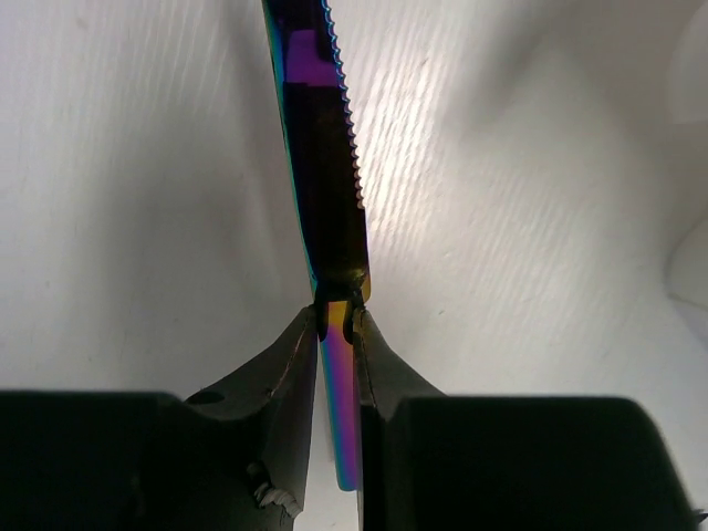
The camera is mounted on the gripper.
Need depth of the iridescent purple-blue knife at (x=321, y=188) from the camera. 11.7 cm
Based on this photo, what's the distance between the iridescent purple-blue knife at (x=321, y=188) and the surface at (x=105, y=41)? 10.5 cm
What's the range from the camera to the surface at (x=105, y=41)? 15.2 cm
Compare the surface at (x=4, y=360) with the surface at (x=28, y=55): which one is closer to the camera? the surface at (x=28, y=55)
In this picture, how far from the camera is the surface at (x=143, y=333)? 18.0 cm
